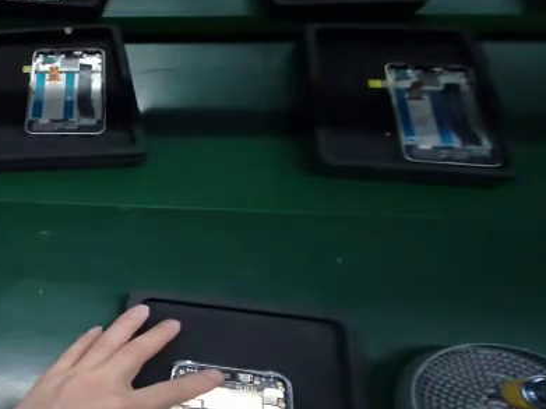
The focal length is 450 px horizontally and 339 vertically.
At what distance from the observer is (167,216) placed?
399mm

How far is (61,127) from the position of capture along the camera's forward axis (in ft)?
1.371

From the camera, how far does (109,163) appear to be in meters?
0.415

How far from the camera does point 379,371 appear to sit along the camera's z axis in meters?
0.383

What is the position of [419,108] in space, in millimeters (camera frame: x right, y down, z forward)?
(112, -109, 571)

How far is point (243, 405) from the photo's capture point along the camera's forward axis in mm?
300

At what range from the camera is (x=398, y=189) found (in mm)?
501

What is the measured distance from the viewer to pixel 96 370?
0.253 meters

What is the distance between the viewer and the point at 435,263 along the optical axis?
46.2 cm

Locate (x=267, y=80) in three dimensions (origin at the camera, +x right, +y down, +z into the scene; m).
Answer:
(-0.013, -0.172, 0.587)

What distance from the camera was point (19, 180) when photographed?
1.201 feet

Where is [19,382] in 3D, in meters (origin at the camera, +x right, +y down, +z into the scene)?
(-0.150, 0.158, 0.258)
